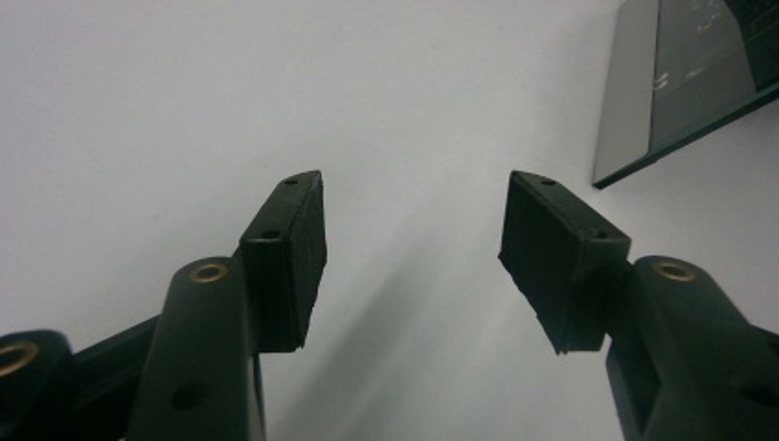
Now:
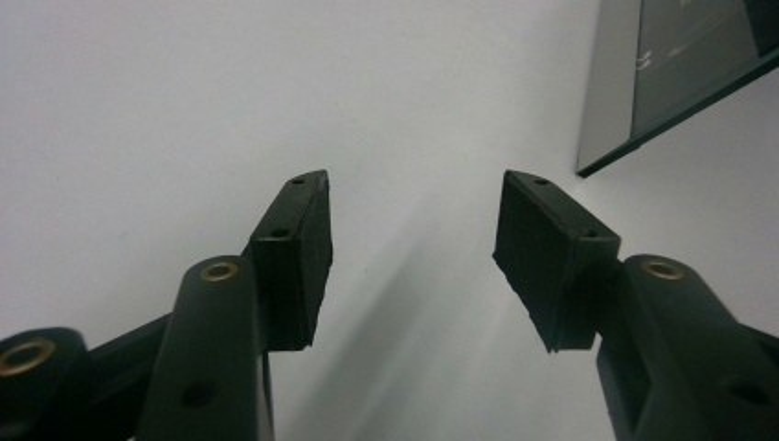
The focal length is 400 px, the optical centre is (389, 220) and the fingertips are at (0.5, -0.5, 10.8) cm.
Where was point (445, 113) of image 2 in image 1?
[465, 120]
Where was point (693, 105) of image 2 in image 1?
[710, 124]
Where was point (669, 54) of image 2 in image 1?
[686, 76]
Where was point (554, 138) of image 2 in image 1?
[572, 150]
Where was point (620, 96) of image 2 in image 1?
[638, 113]
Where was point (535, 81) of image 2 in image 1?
[554, 96]
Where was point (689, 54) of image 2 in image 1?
[705, 77]
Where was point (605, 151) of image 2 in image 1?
[622, 164]
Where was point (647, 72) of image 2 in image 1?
[664, 92]
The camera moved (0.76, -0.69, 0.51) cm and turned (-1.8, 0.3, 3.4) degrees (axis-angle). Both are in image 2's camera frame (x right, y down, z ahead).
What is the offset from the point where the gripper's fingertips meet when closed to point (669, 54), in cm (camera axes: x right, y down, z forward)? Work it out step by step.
In image 1: (686, 76)
Lens distortion: small
With the camera's turn undone = (686, 76) rotated by (1.8, -0.3, -3.4) degrees = (677, 45)
Disparity in y = 45 − 54 = -9 px, too small to triangulate
Depth by eye ≈ 15.8 cm
Right of the camera ≈ 11.2 cm
Down from the camera ≈ -6.7 cm
From the fingertips = (right, down, depth) − fingertips = (11.2, -6.7, 15.8) − (0.5, -0.5, 10.8) = (10.7, -6.2, 5.0) cm
If I closed now, would that point be between the fingertips? no
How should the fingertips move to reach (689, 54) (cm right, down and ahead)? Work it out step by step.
In image 1: (705, 77)
Lens distortion: small
With the camera's turn undone = (705, 77) rotated by (1.8, -0.3, -3.4) degrees = (696, 45)
Disparity in y = 45 − 54 = -9 px, too small to triangulate
Depth by eye ≈ 14.7 cm
Right of the camera ≈ 11.2 cm
Down from the camera ≈ -6.2 cm
From the fingertips = (right, down, depth) − fingertips = (11.2, -6.2, 14.7) − (0.5, -0.5, 10.8) = (10.7, -5.7, 3.9) cm
If I closed now, would that point be between the fingertips? no
